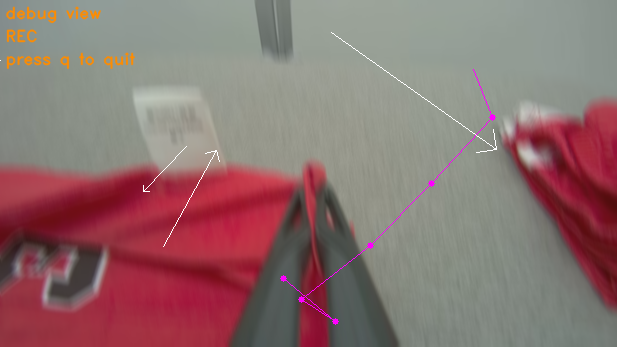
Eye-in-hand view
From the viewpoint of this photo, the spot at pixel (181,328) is 5.3 inches away.
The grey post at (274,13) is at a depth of 22.8 inches.
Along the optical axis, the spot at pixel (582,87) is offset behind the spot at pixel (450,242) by 6.1 inches.
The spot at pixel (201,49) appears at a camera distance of 26.1 inches.
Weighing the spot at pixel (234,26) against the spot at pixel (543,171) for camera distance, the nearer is the spot at pixel (543,171).
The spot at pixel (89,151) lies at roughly 8.6 inches from the camera.
